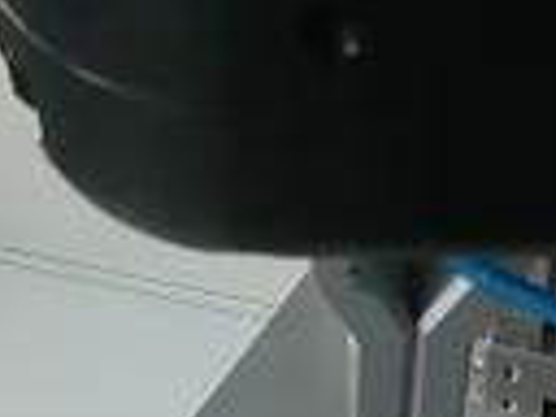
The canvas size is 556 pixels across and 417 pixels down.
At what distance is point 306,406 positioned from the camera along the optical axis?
410 millimetres

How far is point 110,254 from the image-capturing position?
5.559 ft

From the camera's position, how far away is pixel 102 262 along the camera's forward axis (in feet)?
5.611

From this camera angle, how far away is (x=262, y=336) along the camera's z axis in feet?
1.453

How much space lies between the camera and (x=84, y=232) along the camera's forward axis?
5.561 feet

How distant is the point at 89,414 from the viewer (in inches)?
58.70

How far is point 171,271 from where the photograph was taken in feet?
5.495
